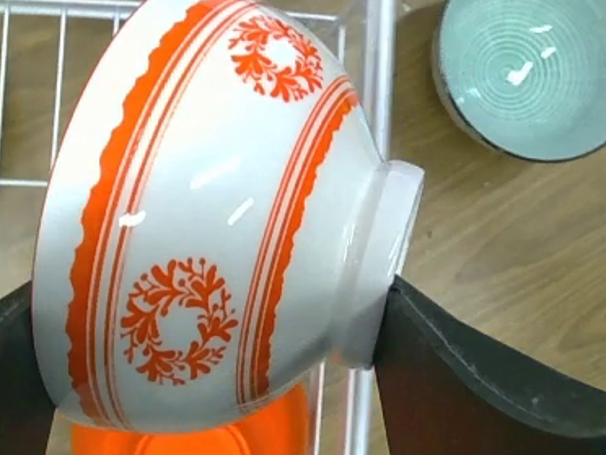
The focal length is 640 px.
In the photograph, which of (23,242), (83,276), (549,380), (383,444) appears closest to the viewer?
(549,380)

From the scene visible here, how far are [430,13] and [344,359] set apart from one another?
11.44 inches

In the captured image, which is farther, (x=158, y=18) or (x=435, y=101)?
(x=435, y=101)

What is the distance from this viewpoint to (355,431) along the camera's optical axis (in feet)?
0.743

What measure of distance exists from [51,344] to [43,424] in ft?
0.073

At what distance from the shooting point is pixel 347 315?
126 mm

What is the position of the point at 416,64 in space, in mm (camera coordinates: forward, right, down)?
(373, 65, -94)

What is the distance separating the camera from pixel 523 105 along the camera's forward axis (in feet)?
1.183

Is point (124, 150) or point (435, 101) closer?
point (124, 150)

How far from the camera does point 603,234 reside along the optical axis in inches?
15.61

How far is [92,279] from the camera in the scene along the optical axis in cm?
10.7

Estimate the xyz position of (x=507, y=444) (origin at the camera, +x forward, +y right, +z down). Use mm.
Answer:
(72, 22, 24)

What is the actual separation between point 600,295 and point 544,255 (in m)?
0.043

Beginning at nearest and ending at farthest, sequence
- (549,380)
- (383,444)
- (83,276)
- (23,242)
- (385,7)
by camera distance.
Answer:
(549,380), (83,276), (385,7), (23,242), (383,444)

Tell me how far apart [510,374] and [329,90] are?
0.211 feet

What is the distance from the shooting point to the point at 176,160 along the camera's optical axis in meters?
0.107

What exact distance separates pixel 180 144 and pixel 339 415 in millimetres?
290

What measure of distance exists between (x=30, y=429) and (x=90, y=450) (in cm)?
15.0

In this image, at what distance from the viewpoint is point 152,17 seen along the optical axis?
116mm

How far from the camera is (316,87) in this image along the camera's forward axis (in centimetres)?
12.4

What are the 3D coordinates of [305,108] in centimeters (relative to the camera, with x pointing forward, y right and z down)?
(12.0, 0.0, -2.2)

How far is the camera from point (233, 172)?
0.110 m

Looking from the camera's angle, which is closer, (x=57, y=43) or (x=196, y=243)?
(x=196, y=243)
